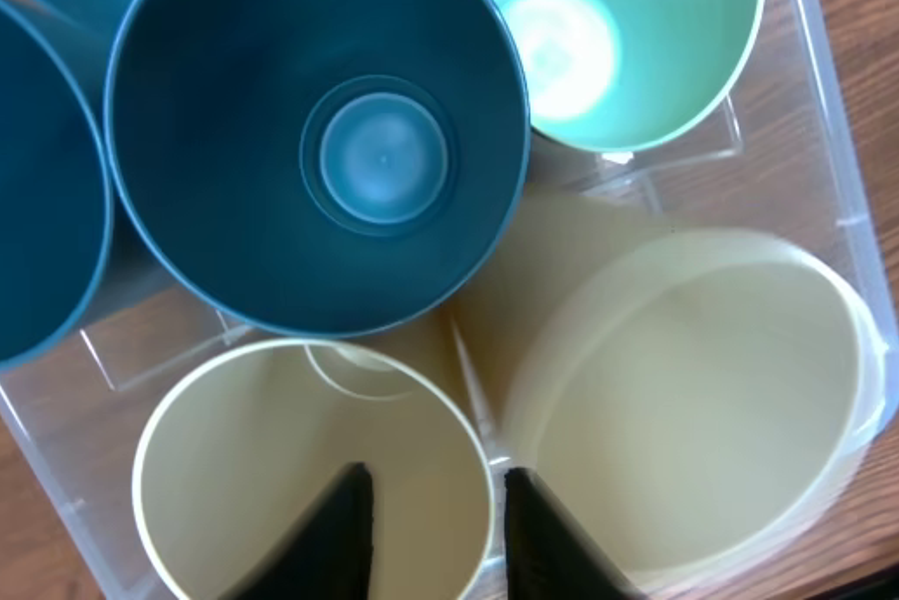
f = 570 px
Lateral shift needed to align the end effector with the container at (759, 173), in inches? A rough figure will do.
right 6

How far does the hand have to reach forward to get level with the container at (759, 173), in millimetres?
218

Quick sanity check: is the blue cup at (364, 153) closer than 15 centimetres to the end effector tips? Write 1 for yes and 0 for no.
0

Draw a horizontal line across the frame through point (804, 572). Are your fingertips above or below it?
above

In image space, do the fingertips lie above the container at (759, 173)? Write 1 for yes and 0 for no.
0

